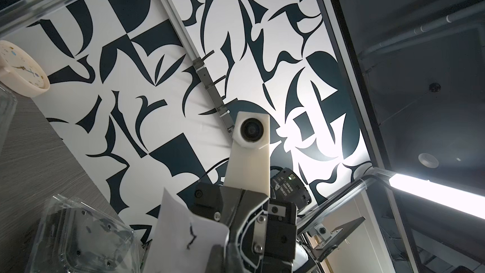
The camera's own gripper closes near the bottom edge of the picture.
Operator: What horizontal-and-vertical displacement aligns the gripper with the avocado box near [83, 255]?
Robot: left 21.6 centimeters, down 18.4 centimeters
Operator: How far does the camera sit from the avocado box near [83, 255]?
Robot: 29.4 centimeters
